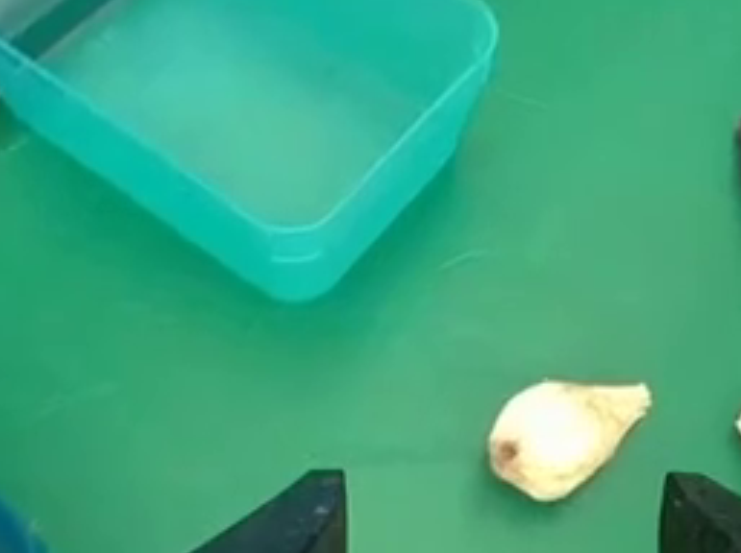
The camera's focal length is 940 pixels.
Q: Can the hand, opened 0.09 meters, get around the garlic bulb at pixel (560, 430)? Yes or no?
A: Yes.
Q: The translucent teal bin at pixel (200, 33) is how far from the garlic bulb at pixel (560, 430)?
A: 237 millimeters.
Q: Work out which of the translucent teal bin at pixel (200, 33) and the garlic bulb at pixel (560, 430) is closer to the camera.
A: The garlic bulb.
